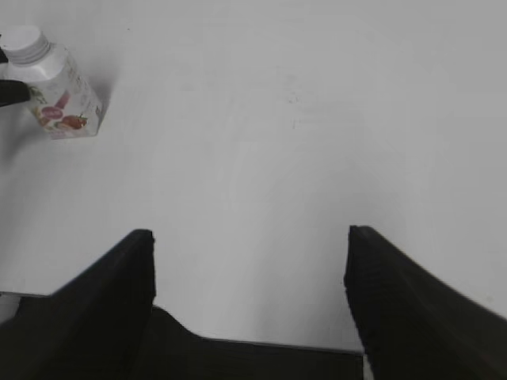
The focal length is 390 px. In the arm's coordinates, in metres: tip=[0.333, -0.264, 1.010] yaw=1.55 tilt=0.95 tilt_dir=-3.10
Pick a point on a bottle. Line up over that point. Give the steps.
Bottle: pixel (64, 103)
Going straight down, the gripper lands at: (271, 345)
Offset right in the image ~ -0.195 m
Offset up in the image ~ 0.220 m
Image right, in the arm's axes = (cos(yaw), sin(yaw)) = (cos(1.55), sin(1.55)) = (0.021, 1.000)
Image up, in the arm's axes = (-sin(yaw), cos(yaw)) = (-1.000, 0.021)
Move = offset right * image right + offset up * image up = -0.195 * (0.021, 1.000) + 0.220 * (-1.000, 0.021) = (-0.224, -0.190) m
New position = tip + move = (0.333, -0.264) + (-0.224, -0.190) = (0.109, -0.454) m
Length of the move = sqrt((-0.224)**2 + (-0.190)**2) = 0.294 m
Lined up before moving (within 0.02 m)? 0.294 >= 0.02, so no
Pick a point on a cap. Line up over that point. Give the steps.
Cap: pixel (24, 43)
Going straight down, the gripper lands at: (271, 345)
Offset right in the image ~ -0.203 m
Offset up in the image ~ 0.236 m
Image right, in the arm's axes = (cos(yaw), sin(yaw)) = (cos(1.55), sin(1.55)) = (0.021, 1.000)
Image up, in the arm's axes = (-sin(yaw), cos(yaw)) = (-1.000, 0.021)
Move = offset right * image right + offset up * image up = -0.203 * (0.021, 1.000) + 0.236 * (-1.000, 0.021) = (-0.240, -0.198) m
New position = tip + move = (0.333, -0.264) + (-0.240, -0.198) = (0.093, -0.462) m
Length of the move = sqrt((-0.240)**2 + (-0.198)**2) = 0.311 m
Lined up before moving (within 0.02 m)? 0.311 >= 0.02, so no
